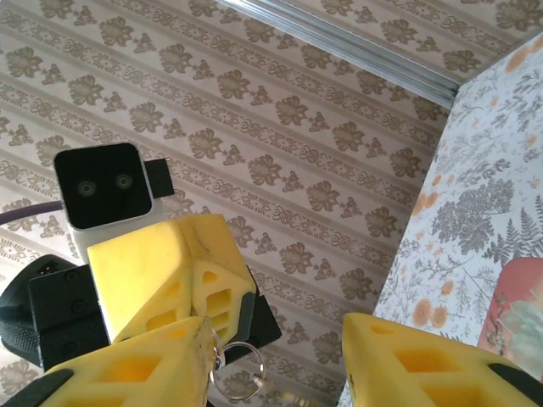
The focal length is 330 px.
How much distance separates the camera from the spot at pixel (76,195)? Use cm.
Close to 16.4 cm.

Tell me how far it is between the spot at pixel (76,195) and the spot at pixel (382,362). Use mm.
About 160 mm apart.

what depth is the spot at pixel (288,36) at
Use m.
Estimated at 0.723 m.

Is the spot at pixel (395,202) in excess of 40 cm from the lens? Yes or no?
yes

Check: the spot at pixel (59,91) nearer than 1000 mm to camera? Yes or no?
yes

